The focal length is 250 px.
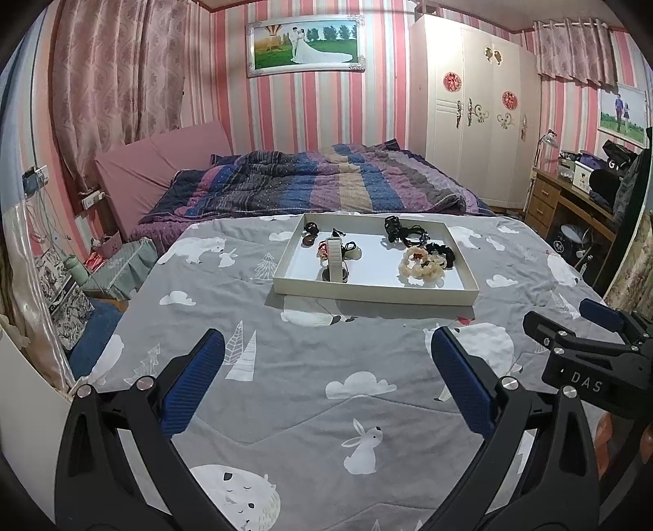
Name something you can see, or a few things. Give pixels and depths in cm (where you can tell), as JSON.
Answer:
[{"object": "pale frilly ring", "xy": [421, 264]}, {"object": "shallow white tray", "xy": [369, 291], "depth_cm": 37.3}, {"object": "grey quilt", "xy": [285, 391], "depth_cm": 26.4}, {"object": "cream band", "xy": [336, 261]}]

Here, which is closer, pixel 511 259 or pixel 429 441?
pixel 429 441

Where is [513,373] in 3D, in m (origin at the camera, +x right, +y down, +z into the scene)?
(0.259, 0.153, 0.250)

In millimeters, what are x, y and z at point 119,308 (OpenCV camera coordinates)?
(-894, 201, 816)

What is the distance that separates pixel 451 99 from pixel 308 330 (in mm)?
2717

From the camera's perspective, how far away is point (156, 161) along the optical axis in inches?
58.26

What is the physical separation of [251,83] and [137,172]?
2072 millimetres

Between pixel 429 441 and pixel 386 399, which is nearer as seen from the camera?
pixel 429 441

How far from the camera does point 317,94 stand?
2.553 m

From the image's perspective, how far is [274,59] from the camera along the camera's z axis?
215.3 centimetres

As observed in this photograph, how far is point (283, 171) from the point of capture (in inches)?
71.85

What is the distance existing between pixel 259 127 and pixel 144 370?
3.265m

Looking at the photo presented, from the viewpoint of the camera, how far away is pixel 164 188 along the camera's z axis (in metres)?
1.543

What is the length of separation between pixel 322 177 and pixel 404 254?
1409 mm

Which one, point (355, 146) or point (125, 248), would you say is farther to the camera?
point (355, 146)

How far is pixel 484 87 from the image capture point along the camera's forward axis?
1.753 metres

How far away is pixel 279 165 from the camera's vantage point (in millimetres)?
1849

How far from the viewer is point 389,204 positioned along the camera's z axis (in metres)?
1.274
